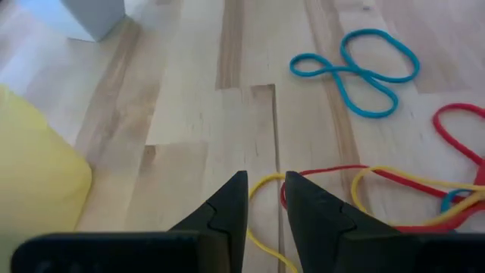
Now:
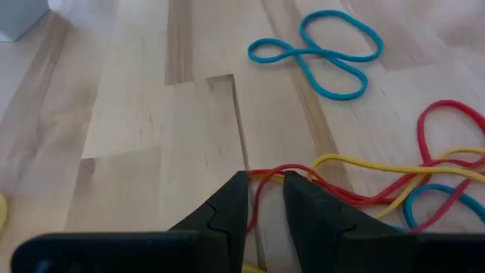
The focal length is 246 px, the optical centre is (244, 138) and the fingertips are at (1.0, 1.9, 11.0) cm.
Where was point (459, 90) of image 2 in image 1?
out of view
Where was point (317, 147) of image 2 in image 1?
[342, 156]
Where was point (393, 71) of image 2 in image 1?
[426, 94]
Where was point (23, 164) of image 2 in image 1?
[103, 143]
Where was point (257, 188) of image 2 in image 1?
[280, 189]
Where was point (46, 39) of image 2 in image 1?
[122, 41]
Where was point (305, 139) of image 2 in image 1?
[332, 149]
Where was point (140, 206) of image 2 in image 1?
[188, 189]
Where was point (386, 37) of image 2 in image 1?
[425, 60]
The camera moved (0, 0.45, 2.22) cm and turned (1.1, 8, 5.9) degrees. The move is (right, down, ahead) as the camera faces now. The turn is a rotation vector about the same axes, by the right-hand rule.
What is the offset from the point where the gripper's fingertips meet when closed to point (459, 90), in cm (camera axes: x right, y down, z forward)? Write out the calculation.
In image 1: out of view, so can't triangulate
Depth by eye ~ 12.8 cm
Right of the camera = (x - centre x) * depth / focal length = (459 - 244) * 12.8 / 246 = 11.2 cm
Down from the camera = (y - centre y) * depth / focal length = (90 - 138) * 12.8 / 246 = -2.5 cm
Offset = (right, down, depth) - fingertips = (11.2, -2.5, 12.8) - (1.0, 1.9, 11.0) = (10.2, -4.4, 1.8) cm
Is that point where the fingertips would close? no
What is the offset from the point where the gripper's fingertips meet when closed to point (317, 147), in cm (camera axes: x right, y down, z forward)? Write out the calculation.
In image 1: (342, 156)
Lens distortion: small
With the camera's turn undone = (342, 156) rotated by (-1.1, -8, -5.9) degrees = (306, 152)
Shift in x = 306 - 317 = -11 px
Pixels from centre = 306 - 244 = 62 px
Depth = (focal length * move right - pixels from centre * move ahead) / shift = (246 * 0 - 62 * 2.22) / (-11) = (0 - 137.64) / (-11) = -137.64 / (-11) = 12.5 cm
Right of the camera = (x - centre x) * depth / focal length = (317 - 244) * 12.5 / 246 = 3.7 cm
Down from the camera = (y - centre y) * depth / focal length = (147 - 138) * 12.5 / 246 = 0.5 cm
Offset = (right, down, depth) - fingertips = (3.7, 0.5, 12.5) - (1.0, 1.9, 11.0) = (2.7, -1.4, 1.5) cm
Is that point where the fingertips would close? no
